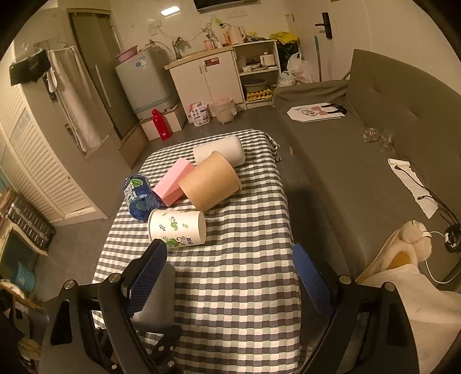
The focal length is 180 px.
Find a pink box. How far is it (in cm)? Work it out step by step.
Location: (167, 188)
Edge pixels: (161, 199), (191, 163)
Size in the image = sqrt((191 - 161)^2 + (199 - 163)^2) = 47 px
True size ≈ 9.7 cm
Depth = focal length * true size / size in the image = 180 * 9.7 / 47 = 37.1 cm
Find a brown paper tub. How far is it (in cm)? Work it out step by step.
Location: (213, 181)
Edge pixels: (189, 199), (231, 166)
Size in the image = sqrt((231 - 189)^2 + (199 - 166)^2) = 53 px
True size ≈ 8.8 cm
Depth = focal length * true size / size in the image = 180 * 8.8 / 53 = 29.9 cm
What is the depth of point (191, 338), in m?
0.178
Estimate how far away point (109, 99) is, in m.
1.328
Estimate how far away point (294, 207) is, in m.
0.902
